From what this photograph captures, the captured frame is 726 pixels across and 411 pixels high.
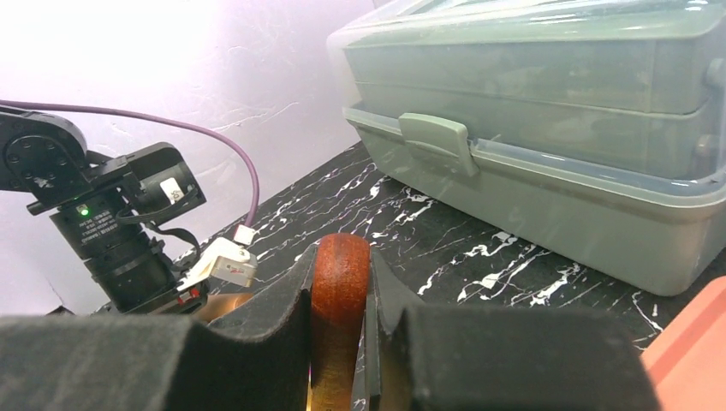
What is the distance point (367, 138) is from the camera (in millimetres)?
510

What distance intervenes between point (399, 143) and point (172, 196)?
0.246 m

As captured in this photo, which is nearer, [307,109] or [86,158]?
[86,158]

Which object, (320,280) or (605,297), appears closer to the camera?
(320,280)

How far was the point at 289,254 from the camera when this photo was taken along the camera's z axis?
0.503 metres

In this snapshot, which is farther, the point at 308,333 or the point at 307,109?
the point at 307,109

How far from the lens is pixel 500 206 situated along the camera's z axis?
0.356 m

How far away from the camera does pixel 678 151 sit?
8.30 inches

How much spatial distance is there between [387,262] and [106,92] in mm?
486

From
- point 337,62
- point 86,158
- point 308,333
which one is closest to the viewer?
point 308,333

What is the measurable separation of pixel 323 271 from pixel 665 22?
0.213 metres

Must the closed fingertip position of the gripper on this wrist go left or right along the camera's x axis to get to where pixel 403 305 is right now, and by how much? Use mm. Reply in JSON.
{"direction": "right", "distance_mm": 17}

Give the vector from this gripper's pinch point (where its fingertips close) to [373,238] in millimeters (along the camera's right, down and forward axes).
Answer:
(20, 19, 312)

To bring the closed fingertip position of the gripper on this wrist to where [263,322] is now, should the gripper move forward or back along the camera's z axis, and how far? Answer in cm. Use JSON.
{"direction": "back", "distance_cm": 7.7}

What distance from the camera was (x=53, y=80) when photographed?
20.10 inches

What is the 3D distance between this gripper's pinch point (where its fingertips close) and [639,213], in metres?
0.201

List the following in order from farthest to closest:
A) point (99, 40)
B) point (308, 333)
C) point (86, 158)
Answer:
point (99, 40)
point (86, 158)
point (308, 333)

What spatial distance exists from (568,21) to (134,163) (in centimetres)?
35.7

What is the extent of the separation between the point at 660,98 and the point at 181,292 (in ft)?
1.281

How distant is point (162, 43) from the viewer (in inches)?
21.90

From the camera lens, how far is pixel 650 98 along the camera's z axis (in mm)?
208

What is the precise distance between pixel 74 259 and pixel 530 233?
68.0 cm

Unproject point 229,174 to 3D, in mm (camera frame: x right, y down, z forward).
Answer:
(-243, -63, 670)

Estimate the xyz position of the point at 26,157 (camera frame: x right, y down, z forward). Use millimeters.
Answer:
(-258, -39, 280)

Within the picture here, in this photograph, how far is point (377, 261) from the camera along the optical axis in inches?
4.73

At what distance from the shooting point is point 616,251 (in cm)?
27.2

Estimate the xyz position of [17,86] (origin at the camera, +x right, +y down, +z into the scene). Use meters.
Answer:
(-0.467, -0.165, 0.496)
